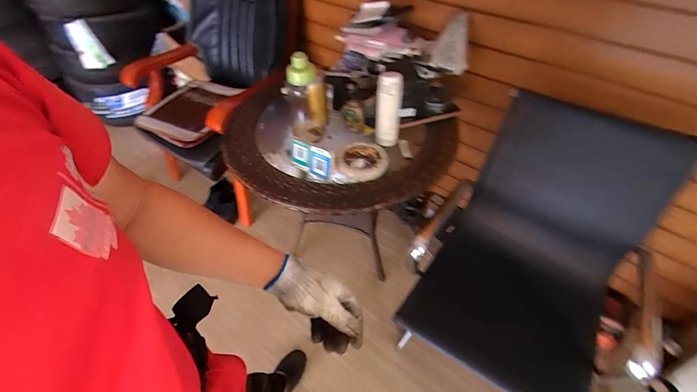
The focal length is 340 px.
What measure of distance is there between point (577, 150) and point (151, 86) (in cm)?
174.0

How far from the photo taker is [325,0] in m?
1.386

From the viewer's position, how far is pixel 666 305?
130.9cm

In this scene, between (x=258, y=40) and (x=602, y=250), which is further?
(x=258, y=40)

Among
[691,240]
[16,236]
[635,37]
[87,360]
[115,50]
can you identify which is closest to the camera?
[16,236]

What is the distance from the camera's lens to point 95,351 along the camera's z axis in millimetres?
210

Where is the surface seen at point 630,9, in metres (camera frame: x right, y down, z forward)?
(0.845, -0.560, 1.013)

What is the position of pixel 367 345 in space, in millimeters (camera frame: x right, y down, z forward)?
(76, 602, 1357)

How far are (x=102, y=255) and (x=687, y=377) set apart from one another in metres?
1.630

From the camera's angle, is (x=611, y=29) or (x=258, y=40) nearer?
(x=611, y=29)

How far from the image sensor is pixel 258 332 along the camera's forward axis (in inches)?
53.78

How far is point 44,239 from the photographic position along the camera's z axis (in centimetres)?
18.8

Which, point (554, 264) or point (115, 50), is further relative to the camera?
point (115, 50)

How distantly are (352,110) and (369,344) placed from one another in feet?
3.009

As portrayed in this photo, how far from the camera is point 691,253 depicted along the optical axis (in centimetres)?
118.8

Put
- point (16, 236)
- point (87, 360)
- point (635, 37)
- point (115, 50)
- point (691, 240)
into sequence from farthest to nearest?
point (115, 50) > point (691, 240) > point (635, 37) > point (87, 360) > point (16, 236)

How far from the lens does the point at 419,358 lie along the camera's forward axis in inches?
52.12

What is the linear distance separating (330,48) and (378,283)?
42.71 inches

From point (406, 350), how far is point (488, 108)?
3.267 feet

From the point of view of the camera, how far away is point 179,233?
0.423 meters

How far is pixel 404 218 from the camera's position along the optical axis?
1.800 meters

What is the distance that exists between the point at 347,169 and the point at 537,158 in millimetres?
647

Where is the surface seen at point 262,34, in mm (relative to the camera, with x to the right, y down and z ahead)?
(-345, -647, 1353)
